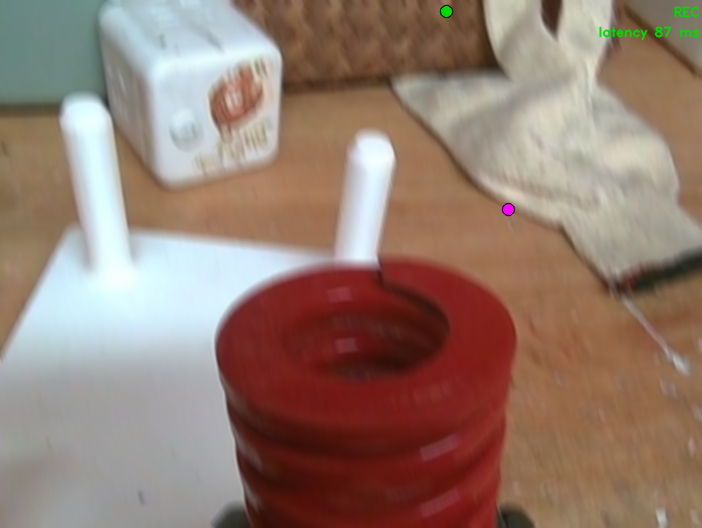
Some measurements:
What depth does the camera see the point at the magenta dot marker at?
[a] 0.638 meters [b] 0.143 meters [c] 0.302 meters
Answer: c
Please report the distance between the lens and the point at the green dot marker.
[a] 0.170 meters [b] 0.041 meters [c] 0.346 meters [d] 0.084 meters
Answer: c
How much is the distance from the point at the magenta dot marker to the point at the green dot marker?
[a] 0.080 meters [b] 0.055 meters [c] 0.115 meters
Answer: c
